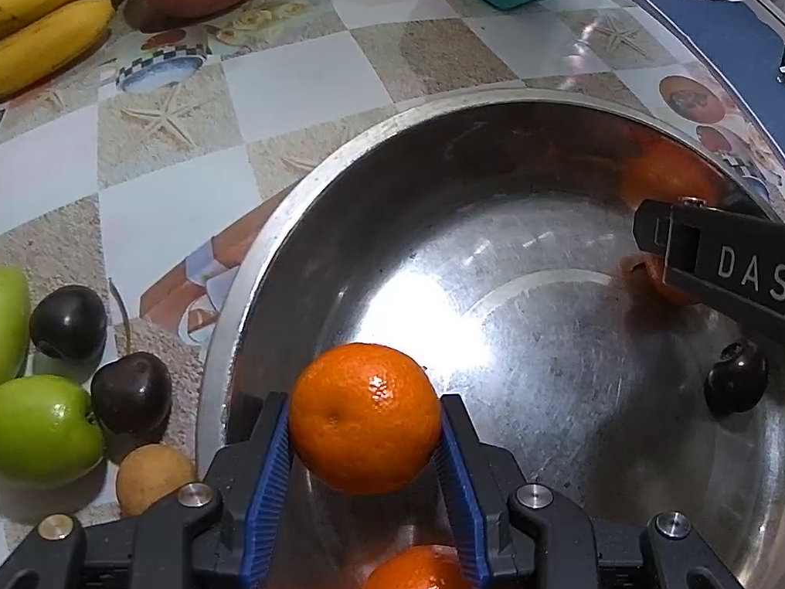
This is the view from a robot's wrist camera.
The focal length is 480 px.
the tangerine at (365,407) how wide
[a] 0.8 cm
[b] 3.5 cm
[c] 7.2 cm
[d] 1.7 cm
[b]
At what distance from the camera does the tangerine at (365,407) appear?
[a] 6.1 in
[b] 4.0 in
[b]
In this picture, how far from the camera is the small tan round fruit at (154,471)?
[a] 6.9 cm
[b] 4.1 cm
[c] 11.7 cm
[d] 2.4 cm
[c]
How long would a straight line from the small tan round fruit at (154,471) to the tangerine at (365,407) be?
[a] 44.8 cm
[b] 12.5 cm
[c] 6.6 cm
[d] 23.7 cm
[c]
